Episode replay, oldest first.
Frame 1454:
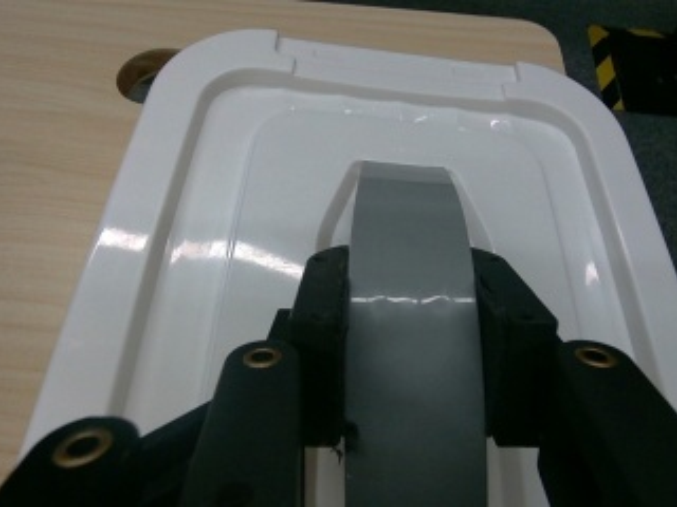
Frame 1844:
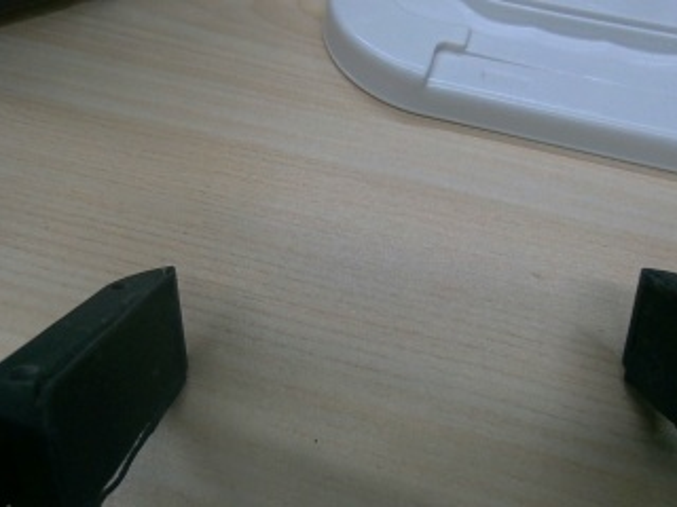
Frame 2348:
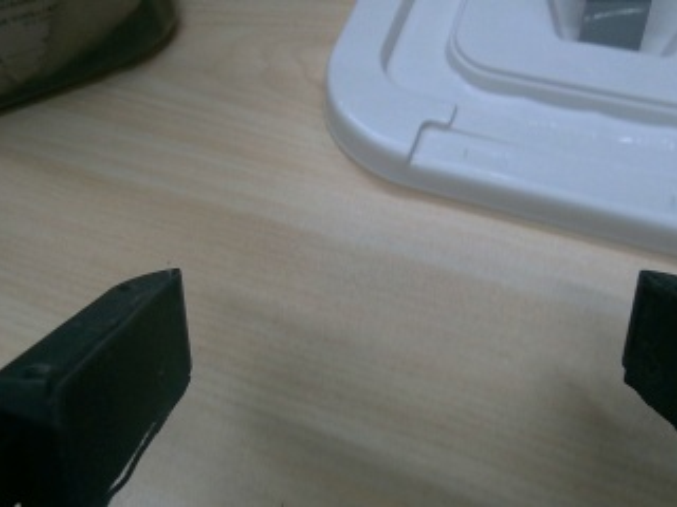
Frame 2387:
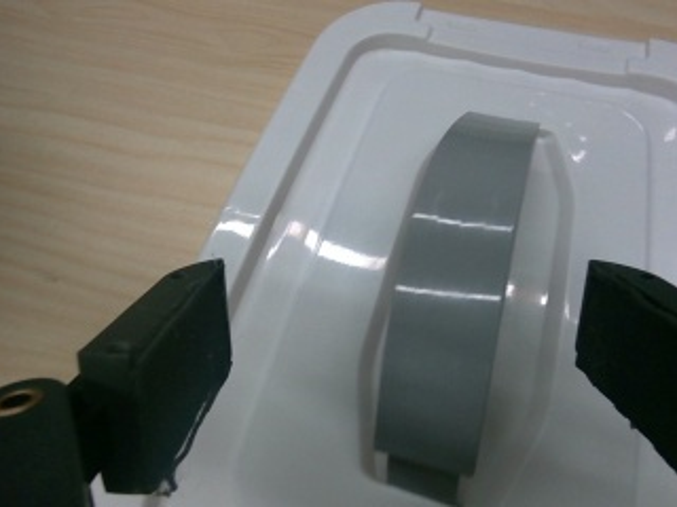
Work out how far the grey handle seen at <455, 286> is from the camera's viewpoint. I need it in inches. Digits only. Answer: 4.0
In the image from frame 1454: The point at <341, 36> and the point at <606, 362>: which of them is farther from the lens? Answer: point at <341, 36>
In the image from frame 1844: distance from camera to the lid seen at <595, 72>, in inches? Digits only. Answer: 4.8
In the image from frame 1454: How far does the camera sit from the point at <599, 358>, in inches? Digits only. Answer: 2.7
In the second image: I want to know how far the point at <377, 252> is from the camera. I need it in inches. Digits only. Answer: 4.3
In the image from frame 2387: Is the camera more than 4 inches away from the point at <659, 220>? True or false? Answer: true
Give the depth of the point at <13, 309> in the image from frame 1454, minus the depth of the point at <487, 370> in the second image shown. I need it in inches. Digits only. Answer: 4.4
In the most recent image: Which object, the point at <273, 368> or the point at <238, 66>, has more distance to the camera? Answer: point at <238, 66>
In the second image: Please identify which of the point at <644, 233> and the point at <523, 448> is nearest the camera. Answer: point at <523, 448>
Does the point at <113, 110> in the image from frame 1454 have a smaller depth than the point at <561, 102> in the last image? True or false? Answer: false
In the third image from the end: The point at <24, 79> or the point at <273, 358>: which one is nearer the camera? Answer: point at <273, 358>
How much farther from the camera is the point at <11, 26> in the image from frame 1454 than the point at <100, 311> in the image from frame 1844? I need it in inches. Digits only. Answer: 9.3
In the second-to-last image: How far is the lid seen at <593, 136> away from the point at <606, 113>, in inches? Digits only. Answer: 0.4
